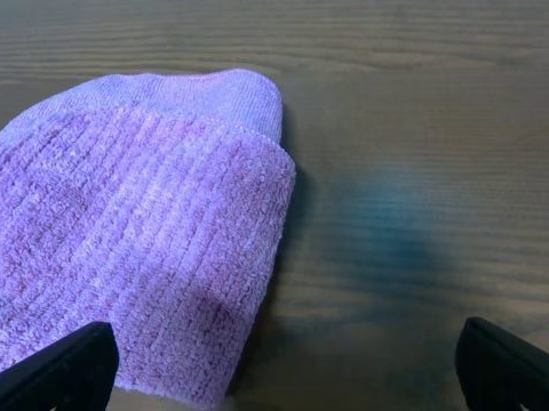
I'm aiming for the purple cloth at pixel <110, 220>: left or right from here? Left, no doubt.
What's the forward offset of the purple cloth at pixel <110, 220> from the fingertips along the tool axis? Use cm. 7.1 centimetres forward.
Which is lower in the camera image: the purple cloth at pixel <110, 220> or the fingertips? The fingertips are lower in the camera image.
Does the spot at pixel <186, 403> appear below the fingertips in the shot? Yes.
